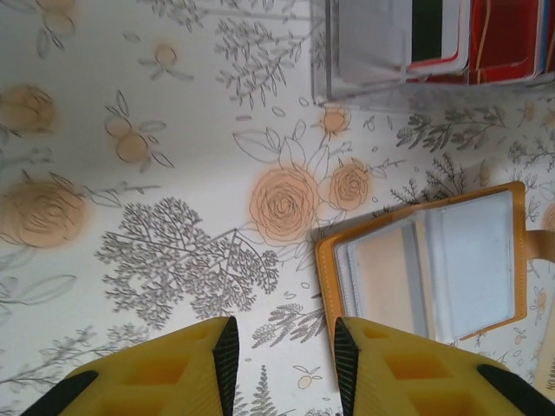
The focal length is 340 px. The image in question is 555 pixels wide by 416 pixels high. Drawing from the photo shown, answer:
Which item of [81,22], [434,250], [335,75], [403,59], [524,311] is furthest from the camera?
[524,311]

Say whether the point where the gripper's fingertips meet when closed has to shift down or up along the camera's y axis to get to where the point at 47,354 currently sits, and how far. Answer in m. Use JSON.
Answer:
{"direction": "down", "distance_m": 0.026}

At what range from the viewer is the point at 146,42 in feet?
0.47

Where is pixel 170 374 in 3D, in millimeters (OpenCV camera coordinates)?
(-23, 35, 71)

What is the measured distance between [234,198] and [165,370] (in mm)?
102

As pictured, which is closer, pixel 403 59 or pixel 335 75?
pixel 403 59

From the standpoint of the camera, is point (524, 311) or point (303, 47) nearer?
point (303, 47)

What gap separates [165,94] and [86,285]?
88mm

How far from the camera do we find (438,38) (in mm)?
150

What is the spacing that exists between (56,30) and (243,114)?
0.08 m

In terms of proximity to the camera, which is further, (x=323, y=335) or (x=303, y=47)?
(x=323, y=335)

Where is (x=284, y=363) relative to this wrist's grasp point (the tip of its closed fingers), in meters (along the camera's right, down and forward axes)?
(0.001, 0.052, 0.093)

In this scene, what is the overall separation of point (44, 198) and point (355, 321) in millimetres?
126

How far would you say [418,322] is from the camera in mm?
214

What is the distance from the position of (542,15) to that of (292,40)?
0.11 meters

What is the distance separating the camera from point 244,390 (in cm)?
17.8

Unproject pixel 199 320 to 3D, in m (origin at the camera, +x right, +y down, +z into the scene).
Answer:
(-0.040, 0.054, 0.164)

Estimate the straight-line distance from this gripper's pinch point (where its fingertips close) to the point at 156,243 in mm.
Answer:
84

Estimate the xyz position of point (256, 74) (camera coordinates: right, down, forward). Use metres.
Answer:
(-0.012, -0.065, 0.163)

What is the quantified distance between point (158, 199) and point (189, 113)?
41mm

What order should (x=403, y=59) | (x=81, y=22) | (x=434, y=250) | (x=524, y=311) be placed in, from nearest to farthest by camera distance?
1. (x=81, y=22)
2. (x=403, y=59)
3. (x=434, y=250)
4. (x=524, y=311)

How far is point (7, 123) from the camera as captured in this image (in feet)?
0.41

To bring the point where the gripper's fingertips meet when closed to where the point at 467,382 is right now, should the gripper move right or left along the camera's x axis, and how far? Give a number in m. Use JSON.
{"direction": "right", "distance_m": 0.030}

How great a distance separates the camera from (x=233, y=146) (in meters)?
0.16

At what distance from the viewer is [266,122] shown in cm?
16.8

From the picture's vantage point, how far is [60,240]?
0.14m

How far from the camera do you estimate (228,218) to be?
0.541ft
